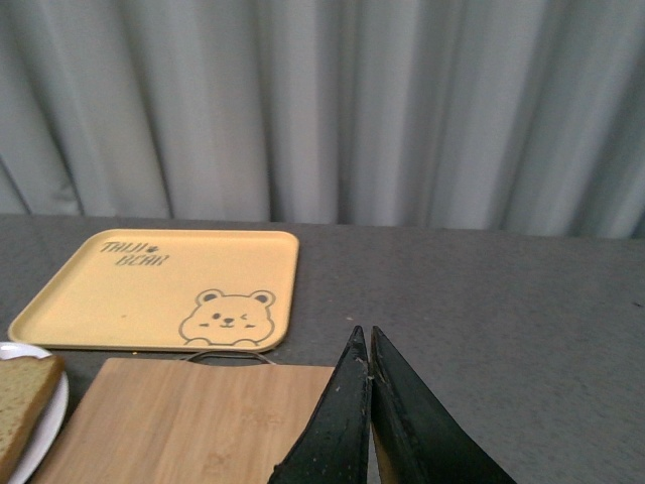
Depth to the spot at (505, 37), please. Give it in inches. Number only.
19.4

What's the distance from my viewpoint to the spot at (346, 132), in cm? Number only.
59.8

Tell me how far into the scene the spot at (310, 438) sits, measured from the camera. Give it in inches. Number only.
2.5

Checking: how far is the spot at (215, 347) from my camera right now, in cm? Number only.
41.4

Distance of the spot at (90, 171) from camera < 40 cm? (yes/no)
no

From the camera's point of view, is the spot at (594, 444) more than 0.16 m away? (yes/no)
yes

